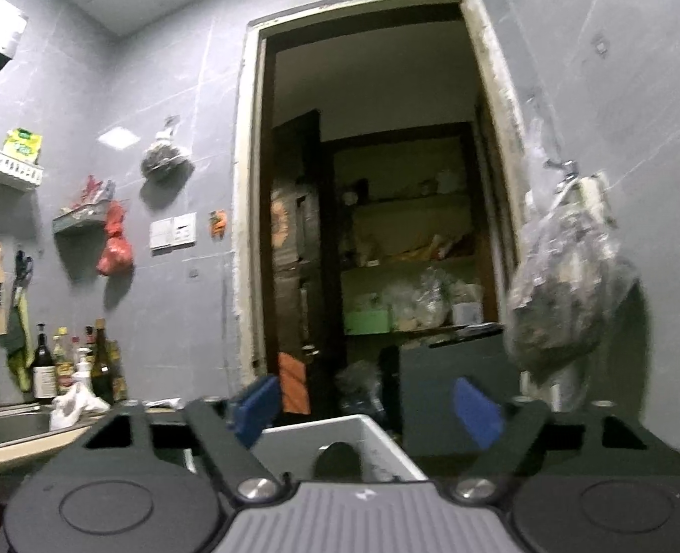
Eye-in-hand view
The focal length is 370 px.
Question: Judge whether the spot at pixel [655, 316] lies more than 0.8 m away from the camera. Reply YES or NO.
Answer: NO

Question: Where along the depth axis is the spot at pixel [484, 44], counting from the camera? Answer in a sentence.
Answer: Its depth is about 0.842 m.

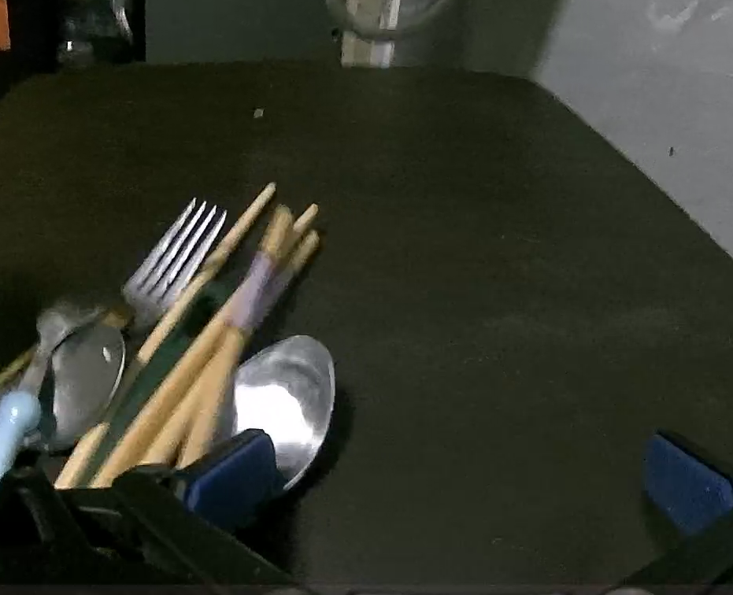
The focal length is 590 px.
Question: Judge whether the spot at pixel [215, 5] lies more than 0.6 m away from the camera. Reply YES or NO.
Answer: YES

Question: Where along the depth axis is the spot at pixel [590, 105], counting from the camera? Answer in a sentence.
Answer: Its depth is about 0.426 m.

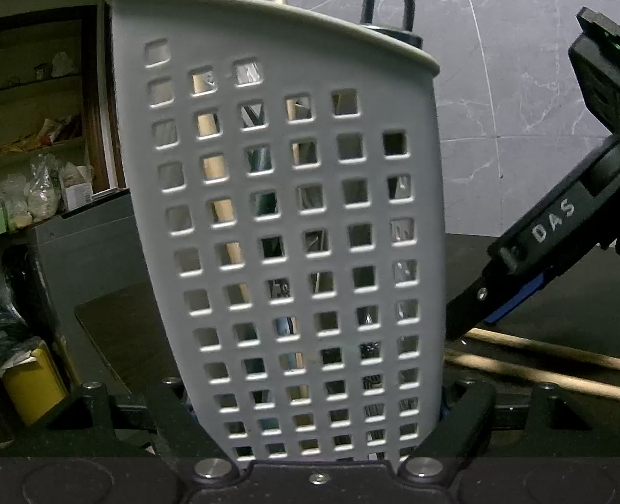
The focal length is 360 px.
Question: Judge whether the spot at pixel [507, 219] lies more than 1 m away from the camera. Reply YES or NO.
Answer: NO

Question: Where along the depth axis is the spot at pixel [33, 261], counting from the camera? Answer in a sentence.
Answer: Its depth is about 0.969 m.

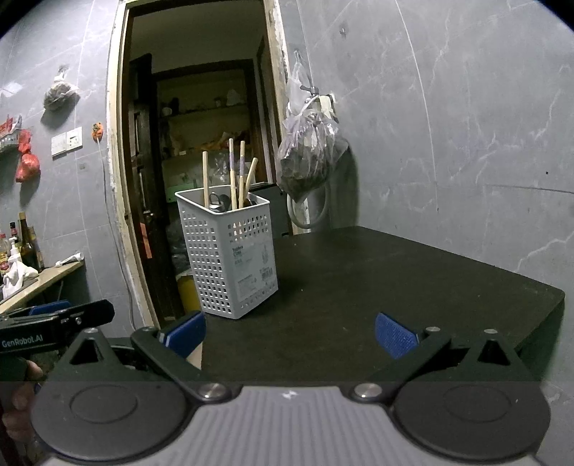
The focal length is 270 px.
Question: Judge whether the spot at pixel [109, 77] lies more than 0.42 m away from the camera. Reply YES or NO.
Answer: YES

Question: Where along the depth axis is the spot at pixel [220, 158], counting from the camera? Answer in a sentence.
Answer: Its depth is about 2.100 m.

